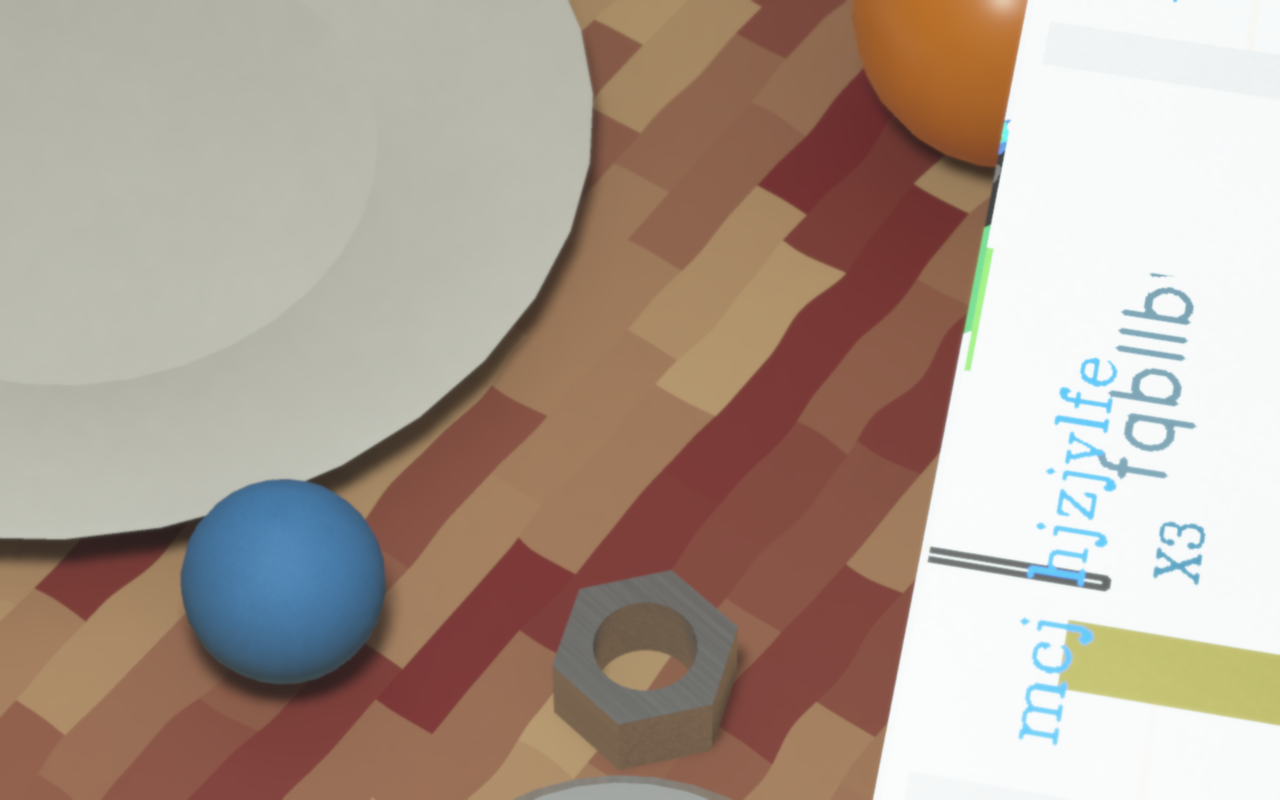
Which is nearest the camera out of the spot at pixel (1116, 522) and the nut at (647, 626)? Reply in plain English.
Answer:
It looks like the spot at pixel (1116, 522) is nearer.
Depth estimate for the ball at (283, 581), please. Answer in cm. Reply in plain English.
Answer:
About 71.8 centimetres from the camera.
what is distance of the spot at pixel (627, 344) to the camera
Answer in cm. Reply in plain English.
Answer:
The spot at pixel (627, 344) sits about 79.8 centimetres away.
Looking at this photo, is the spot at pixel (1002, 522) or the spot at pixel (988, 151) farther from where the picture was taken? Reply in plain English.
Answer:
The spot at pixel (988, 151) sits farther back.
Checking: how far is the ball at (283, 581) from the nut at (647, 626) in cm? Reply in plain English.
Answer:
Just about 7.5 centimetres.
How far off is the spot at pixel (143, 173) from whoever took this picture in cm? Reply in plain English.
Answer:
About 82.1 centimetres from the camera.
